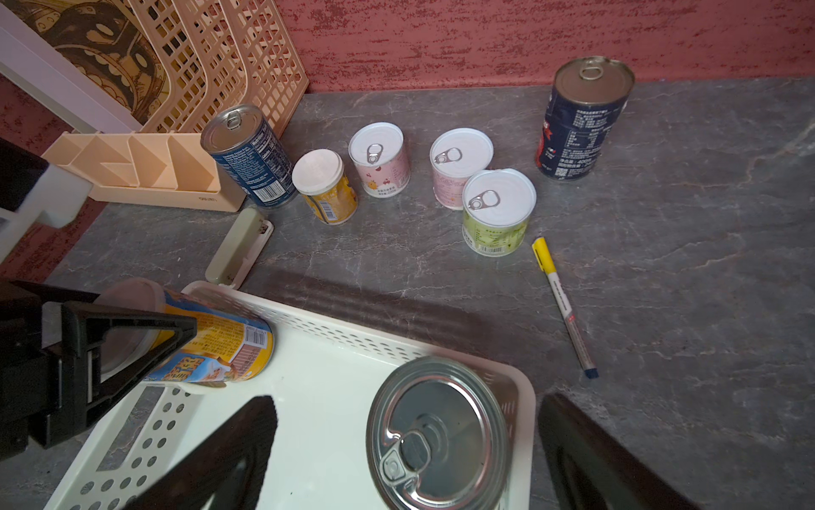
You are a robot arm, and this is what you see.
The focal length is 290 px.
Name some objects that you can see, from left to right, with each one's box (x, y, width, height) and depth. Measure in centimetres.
beige plastic organizer: [42, 133, 204, 79]; 43.9 cm
white plastic basket: [46, 282, 489, 228]; 31.0 cm
beige plastic organizer: [130, 0, 179, 136]; 48.1 cm
dark blue can: [201, 104, 96, 104]; 36.0 cm
pink can: [348, 122, 62, 76]; 37.7 cm
silver metal can: [366, 357, 145, 153]; 17.4 cm
pink can: [430, 128, 64, 82]; 34.8 cm
green can: [462, 169, 75, 88]; 30.3 cm
yellow marker pen: [532, 237, 67, 142]; 31.9 cm
dark blue can: [536, 57, 99, 124]; 29.0 cm

